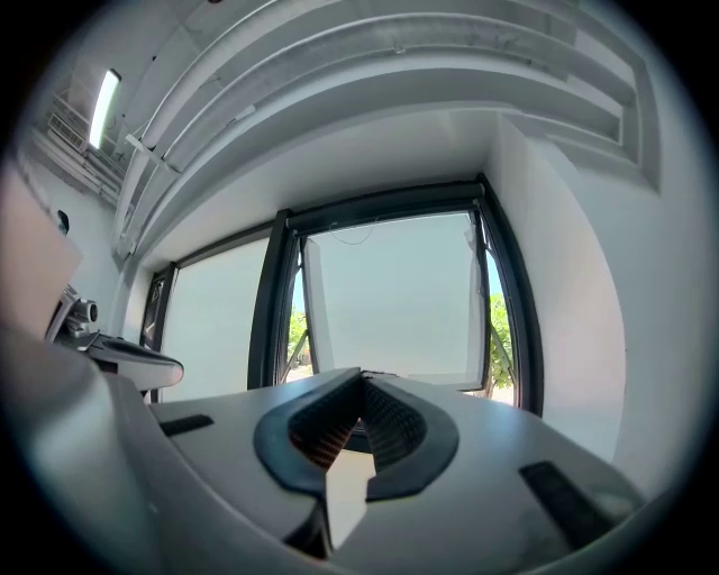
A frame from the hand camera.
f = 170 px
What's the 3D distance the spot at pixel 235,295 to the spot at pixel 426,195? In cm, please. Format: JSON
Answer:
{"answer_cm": 116}
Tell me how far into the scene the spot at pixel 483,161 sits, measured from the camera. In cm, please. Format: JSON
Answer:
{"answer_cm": 48}
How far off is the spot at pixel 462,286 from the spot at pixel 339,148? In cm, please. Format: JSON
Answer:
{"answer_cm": 71}
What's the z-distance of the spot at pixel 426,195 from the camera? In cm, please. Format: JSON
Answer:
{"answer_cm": 58}
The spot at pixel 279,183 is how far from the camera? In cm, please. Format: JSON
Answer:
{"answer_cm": 62}
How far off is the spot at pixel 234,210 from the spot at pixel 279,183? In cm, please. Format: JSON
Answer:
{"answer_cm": 34}
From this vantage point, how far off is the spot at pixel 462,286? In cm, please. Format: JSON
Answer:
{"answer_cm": 64}
